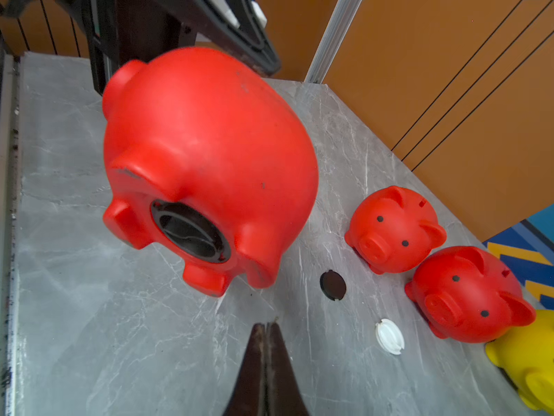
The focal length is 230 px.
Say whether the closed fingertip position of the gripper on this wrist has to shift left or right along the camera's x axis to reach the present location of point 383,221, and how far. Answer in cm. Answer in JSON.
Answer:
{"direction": "right", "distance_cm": 13.4}

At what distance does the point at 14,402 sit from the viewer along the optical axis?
0.155m

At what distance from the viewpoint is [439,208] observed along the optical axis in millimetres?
533

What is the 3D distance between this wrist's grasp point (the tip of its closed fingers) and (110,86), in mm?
127

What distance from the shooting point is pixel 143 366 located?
19.1 centimetres

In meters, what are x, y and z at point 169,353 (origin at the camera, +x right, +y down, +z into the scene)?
(-0.094, 0.119, 0.202)

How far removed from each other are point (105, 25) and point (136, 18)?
0.016 metres

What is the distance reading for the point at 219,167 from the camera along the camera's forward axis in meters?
0.085

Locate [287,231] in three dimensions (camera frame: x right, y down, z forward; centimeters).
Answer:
(0.4, 1.0, 10.8)

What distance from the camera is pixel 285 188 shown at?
100mm

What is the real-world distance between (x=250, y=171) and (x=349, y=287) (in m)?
0.273

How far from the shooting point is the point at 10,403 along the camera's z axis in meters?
0.154

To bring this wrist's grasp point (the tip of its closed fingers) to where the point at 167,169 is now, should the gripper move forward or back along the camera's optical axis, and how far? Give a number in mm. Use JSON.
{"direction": "back", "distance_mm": 17}

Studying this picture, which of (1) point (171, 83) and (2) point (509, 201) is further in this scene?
(2) point (509, 201)

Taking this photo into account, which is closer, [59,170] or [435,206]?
[59,170]

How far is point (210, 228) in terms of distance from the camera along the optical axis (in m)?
0.099

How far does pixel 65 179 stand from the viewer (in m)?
0.256

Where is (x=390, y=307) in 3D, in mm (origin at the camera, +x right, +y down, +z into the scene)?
(151, 124, 322)

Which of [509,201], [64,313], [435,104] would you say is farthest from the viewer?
[435,104]

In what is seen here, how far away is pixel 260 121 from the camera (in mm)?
94

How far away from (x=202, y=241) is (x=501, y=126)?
0.614 metres

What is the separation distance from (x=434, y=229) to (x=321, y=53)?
64.3 cm

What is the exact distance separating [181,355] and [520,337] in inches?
15.36

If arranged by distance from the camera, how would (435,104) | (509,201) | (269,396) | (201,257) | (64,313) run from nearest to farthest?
(269,396) < (201,257) < (64,313) < (509,201) < (435,104)

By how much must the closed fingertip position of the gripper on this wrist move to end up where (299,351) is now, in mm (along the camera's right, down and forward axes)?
(27, 89, 149)

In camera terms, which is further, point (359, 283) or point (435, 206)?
point (435, 206)

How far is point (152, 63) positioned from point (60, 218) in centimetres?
23.1
